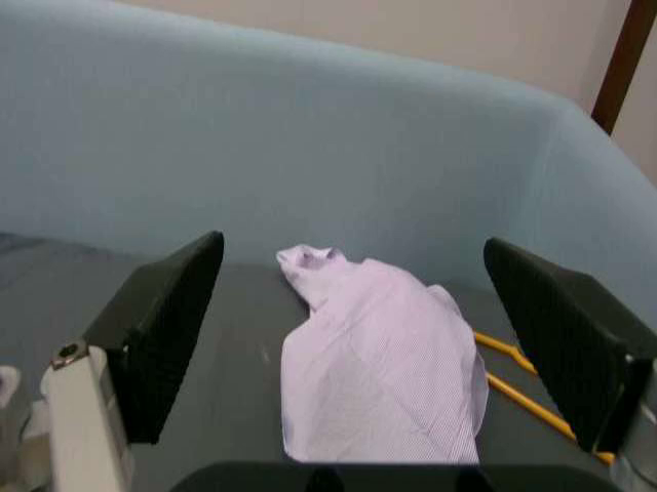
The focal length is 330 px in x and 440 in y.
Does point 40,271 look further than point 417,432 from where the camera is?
Yes

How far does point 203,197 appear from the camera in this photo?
0.704 meters

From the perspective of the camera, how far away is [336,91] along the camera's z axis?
66.3cm

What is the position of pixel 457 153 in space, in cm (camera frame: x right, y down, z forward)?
(28.8, -15.5, 72.1)

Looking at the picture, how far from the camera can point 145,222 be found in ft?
2.335

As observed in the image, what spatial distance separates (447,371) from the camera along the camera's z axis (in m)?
0.408

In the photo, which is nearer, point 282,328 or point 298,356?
point 298,356

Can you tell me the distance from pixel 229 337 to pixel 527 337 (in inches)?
19.59

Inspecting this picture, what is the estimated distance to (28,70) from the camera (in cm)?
60.8

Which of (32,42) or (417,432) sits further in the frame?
(32,42)

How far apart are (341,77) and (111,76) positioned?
43.4 centimetres

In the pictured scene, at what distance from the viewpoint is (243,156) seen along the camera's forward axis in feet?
2.247

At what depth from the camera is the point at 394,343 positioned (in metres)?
0.438

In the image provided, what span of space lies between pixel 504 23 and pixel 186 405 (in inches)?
33.88

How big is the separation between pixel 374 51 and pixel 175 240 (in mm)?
521

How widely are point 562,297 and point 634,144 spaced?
3.688 feet

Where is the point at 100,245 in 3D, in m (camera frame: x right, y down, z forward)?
(-0.487, -0.005, 0.720)

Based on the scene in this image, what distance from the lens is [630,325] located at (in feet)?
0.265

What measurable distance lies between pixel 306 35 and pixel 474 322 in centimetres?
57.1

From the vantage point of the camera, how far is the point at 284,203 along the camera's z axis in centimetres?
72.2

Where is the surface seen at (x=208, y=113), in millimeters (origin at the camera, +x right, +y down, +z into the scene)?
(-227, -200, 655)
